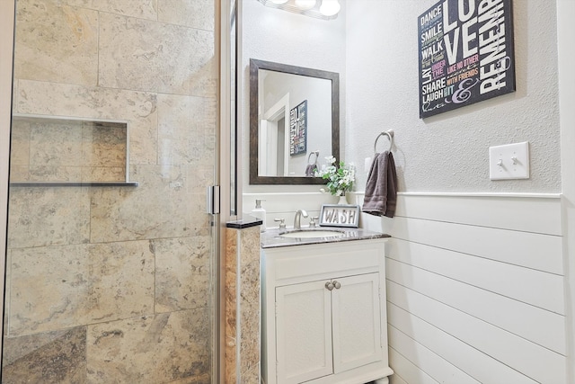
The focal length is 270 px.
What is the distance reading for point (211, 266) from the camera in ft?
3.81

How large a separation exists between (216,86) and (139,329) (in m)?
1.10

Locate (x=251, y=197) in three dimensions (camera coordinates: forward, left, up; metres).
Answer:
(1.71, 0.23, -0.03)

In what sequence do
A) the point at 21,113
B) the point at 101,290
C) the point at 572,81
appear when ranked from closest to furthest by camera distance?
the point at 572,81 → the point at 21,113 → the point at 101,290

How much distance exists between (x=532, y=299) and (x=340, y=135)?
52.7 inches

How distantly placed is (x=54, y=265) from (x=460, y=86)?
5.87 ft

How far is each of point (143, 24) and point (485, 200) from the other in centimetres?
160

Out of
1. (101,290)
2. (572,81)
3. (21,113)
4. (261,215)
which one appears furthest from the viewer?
(261,215)

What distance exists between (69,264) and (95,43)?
913 millimetres

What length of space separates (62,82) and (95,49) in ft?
0.63

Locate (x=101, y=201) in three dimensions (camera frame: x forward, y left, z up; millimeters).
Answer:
(1154, 783, -42)

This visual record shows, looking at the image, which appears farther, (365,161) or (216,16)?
(365,161)

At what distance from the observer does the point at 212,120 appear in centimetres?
114

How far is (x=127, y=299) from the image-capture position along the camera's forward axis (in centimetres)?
118

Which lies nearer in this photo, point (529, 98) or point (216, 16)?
point (529, 98)

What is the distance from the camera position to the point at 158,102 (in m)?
1.23

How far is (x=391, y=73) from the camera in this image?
59.7 inches

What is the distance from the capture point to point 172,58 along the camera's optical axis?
1253 millimetres

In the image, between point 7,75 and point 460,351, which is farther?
point 460,351

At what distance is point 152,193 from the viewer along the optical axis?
1.22 m

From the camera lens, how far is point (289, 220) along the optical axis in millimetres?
1781

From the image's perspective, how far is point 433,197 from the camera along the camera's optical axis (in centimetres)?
125

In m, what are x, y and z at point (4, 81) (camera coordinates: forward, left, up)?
(0.89, 0.93, 0.36)
